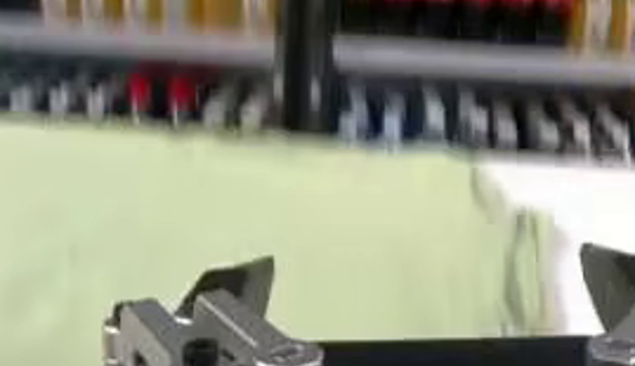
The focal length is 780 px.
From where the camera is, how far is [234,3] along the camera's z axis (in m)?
1.382

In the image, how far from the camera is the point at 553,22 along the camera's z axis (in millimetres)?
1324

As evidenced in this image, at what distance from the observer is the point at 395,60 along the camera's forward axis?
129.4 centimetres

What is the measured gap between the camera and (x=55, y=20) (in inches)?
55.17

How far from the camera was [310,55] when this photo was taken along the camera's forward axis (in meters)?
1.331

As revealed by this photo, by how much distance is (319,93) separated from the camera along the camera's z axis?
1322 mm
